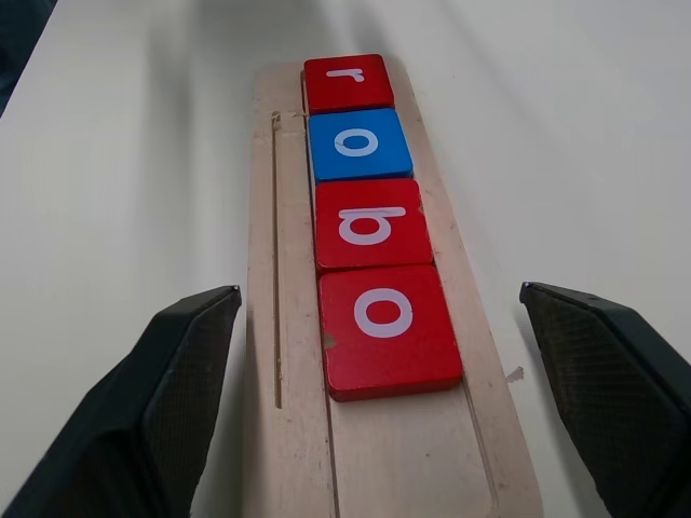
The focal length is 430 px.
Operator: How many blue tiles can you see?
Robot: Just one.
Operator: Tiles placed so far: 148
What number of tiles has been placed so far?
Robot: 148 tiles.
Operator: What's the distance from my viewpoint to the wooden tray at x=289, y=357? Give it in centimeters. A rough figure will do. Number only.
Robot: 9
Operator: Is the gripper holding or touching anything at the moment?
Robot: No, its two dark fingers are open and not touching anything.
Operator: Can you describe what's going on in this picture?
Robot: A row of red and blue tiles with pale letters sits in a grooved, light wooden holder on a white surface. Two dark gripper fingers are open on either side of the near end of the holder.
